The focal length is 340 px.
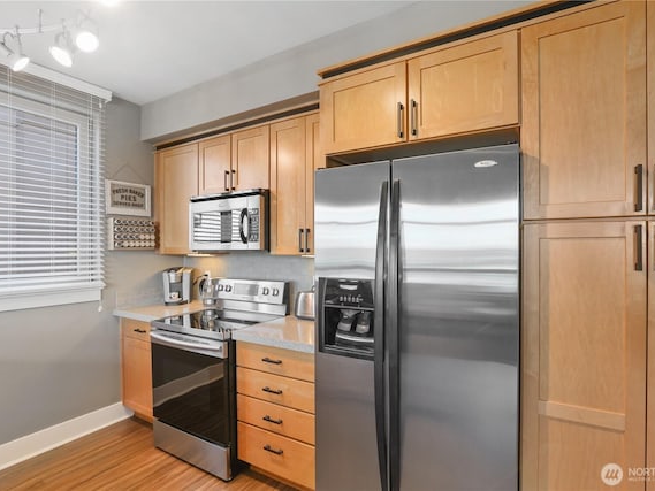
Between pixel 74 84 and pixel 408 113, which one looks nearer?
pixel 408 113

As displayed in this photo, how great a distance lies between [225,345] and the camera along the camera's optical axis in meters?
2.12

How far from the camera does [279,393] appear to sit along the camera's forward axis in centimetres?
197

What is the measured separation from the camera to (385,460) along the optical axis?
1.52m

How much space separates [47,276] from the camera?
256 centimetres

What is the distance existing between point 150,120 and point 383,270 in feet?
8.72

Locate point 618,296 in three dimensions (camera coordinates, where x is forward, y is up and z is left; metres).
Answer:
(1.21, -0.18, -1.05)

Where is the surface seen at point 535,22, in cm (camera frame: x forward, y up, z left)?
(135, 89, -83)

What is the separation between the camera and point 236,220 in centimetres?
257

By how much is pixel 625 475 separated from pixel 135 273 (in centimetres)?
340

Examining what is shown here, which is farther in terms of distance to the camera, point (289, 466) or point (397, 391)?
point (289, 466)

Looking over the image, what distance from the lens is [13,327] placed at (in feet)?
7.83

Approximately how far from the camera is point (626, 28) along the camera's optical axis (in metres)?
1.19

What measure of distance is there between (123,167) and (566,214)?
10.6ft

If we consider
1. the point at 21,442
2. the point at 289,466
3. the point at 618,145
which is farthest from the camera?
the point at 21,442

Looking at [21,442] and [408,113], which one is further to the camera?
[21,442]

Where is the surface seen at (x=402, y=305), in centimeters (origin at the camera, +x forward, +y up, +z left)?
(148, -26, -33)

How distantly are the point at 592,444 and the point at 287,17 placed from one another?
2.42 meters

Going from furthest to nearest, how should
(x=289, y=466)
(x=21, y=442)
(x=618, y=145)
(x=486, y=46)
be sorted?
(x=21, y=442) → (x=289, y=466) → (x=486, y=46) → (x=618, y=145)

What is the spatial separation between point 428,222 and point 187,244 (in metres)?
2.27

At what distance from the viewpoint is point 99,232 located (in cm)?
284

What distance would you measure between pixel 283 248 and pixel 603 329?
5.94 feet

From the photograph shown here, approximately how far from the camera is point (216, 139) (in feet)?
9.15
